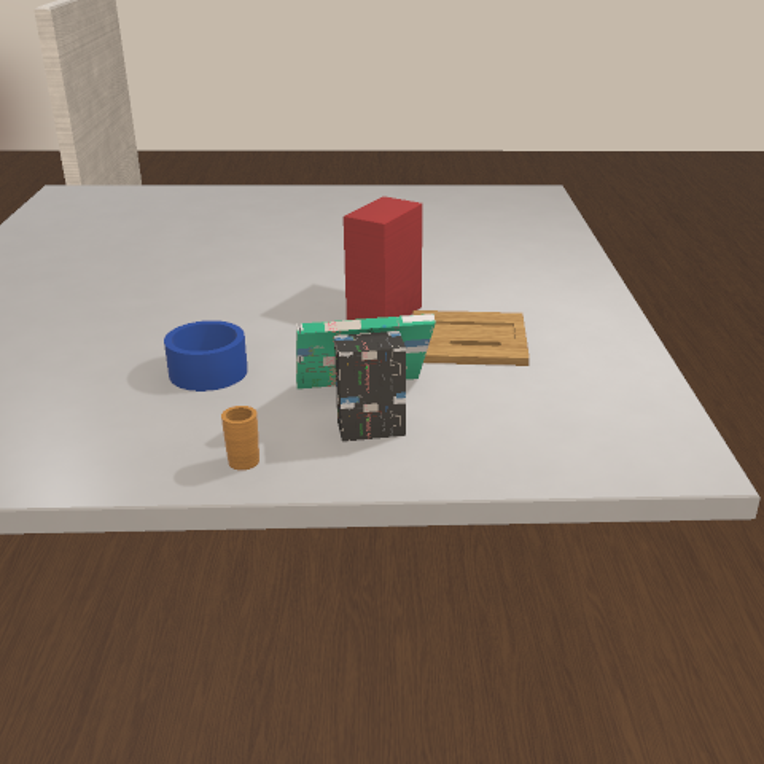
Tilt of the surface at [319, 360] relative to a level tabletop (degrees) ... 52
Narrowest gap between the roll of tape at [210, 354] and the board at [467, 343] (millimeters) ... 198
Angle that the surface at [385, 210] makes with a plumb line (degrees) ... 89
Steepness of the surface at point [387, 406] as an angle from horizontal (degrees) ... 90
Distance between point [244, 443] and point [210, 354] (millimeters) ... 179
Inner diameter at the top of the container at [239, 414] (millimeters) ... 26
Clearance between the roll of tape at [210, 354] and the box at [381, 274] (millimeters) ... 165
